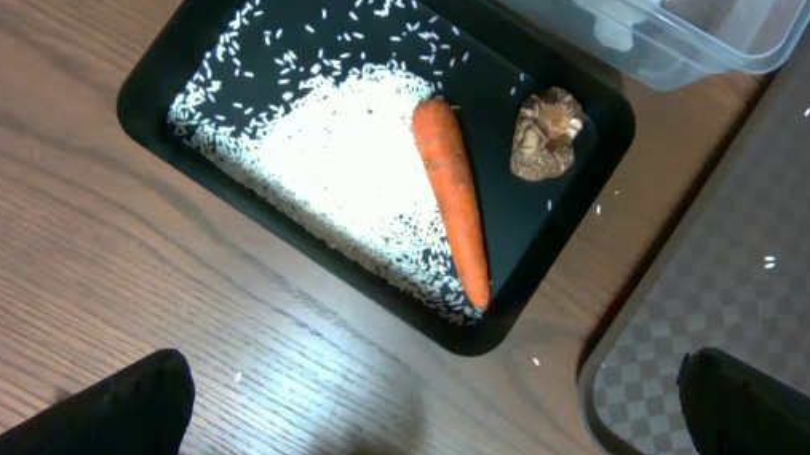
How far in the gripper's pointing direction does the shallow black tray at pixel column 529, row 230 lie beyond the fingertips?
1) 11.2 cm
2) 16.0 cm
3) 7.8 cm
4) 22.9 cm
4
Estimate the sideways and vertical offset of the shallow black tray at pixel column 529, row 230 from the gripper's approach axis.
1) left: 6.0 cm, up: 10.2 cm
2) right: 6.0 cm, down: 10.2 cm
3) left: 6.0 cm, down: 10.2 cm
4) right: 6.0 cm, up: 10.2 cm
2
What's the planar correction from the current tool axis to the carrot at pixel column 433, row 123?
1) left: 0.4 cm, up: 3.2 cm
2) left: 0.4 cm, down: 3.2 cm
2
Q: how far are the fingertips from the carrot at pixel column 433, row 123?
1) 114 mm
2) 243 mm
2
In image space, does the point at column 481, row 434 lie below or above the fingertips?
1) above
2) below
2
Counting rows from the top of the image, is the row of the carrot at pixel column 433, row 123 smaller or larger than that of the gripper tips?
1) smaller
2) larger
1
